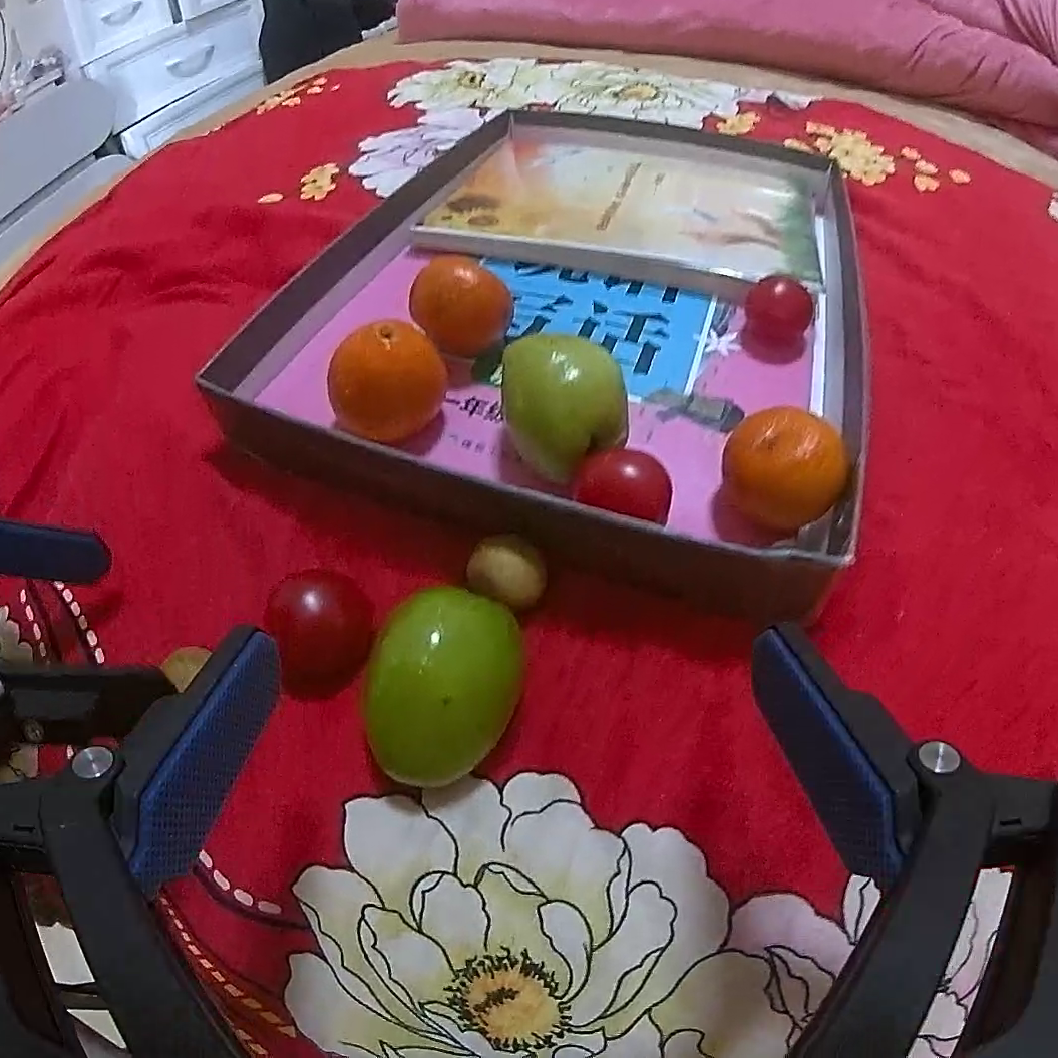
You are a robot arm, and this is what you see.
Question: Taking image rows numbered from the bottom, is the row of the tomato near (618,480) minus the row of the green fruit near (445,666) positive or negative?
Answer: Positive

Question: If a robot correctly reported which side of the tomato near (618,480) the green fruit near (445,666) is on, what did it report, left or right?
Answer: Left

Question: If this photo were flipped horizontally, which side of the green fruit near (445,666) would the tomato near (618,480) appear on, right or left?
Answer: Left

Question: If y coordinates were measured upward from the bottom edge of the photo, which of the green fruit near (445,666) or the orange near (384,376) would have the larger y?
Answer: The orange

